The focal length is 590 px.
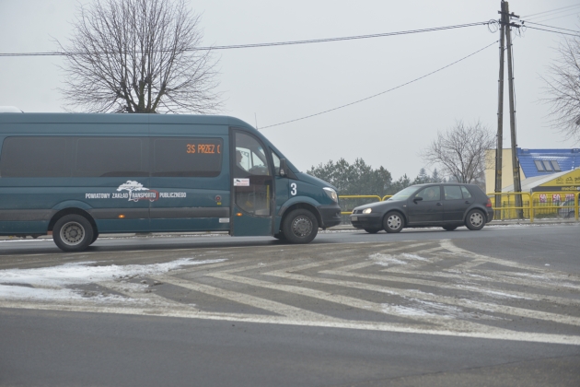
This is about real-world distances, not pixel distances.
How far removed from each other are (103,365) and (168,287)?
2.85m

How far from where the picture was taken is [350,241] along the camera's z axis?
504 inches

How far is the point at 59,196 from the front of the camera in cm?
1151

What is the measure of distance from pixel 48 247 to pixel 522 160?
169 feet

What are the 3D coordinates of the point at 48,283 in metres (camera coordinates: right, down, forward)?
(-2.94, 1.09, 7.16)

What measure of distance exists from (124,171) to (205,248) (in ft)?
7.57

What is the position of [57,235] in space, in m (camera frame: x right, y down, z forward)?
(-4.53, 0.82, 11.47)

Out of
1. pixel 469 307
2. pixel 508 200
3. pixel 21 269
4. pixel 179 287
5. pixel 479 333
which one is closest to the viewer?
pixel 479 333

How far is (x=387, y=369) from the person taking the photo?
3.95m

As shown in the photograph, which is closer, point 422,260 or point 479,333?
point 479,333

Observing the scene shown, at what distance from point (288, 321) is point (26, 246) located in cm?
1095

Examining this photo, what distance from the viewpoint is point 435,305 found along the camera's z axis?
5883 millimetres

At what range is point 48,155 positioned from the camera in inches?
458

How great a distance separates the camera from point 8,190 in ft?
37.3

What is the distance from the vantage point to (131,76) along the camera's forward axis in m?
23.8

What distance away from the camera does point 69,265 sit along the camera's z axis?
343 inches

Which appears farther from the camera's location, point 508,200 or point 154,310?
point 508,200

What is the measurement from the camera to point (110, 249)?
12.2 m

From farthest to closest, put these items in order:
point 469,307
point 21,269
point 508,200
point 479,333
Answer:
point 508,200, point 21,269, point 469,307, point 479,333

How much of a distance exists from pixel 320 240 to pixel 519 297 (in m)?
7.37

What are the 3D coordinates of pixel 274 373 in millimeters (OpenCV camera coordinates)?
(-100, 1189, 3887)

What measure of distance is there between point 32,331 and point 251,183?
7611 millimetres
